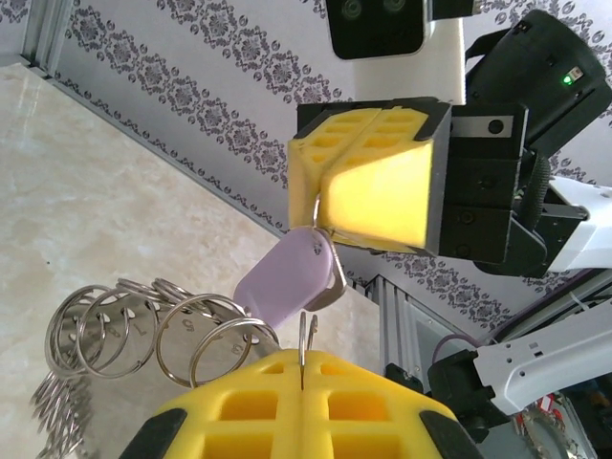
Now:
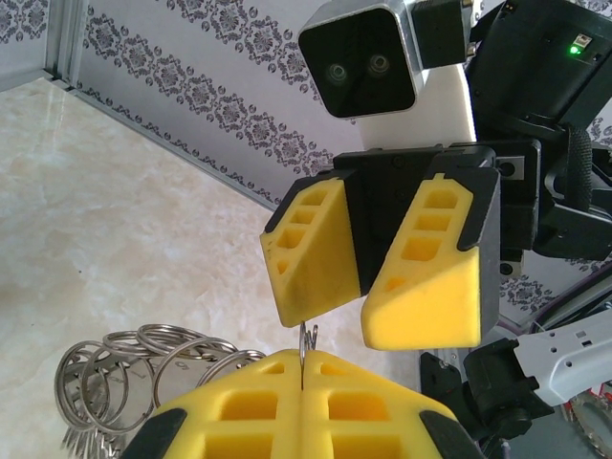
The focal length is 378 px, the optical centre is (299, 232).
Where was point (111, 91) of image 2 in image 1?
[91, 84]
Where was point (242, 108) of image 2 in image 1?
[224, 113]
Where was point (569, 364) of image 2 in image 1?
[522, 374]
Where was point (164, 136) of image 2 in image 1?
[143, 134]
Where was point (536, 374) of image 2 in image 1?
[493, 383]
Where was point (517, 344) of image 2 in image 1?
[477, 355]
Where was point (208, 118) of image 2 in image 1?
[190, 120]
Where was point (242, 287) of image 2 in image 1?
[215, 289]
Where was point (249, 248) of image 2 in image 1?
[223, 251]
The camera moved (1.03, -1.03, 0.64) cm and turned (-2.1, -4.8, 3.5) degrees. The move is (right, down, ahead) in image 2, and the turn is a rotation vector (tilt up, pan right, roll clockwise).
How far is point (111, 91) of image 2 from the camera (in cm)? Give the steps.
In image 1: (91, 84)
Lens distortion: small
Corrected for the turn = (91, 84) rotated by (2.1, 4.8, -3.5) degrees = (119, 86)
Shift in x = 119 − 111 = 8 px, too small to triangulate
Estimated depth ≈ 67.4 cm
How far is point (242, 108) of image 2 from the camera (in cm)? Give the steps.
In image 1: (224, 113)
Lens distortion: small
Corrected for the turn = (224, 113) rotated by (2.1, 4.8, -3.5) degrees = (248, 103)
Shift in x = 248 − 242 = 6 px, too small to triangulate
Estimated depth ≈ 64.3 cm
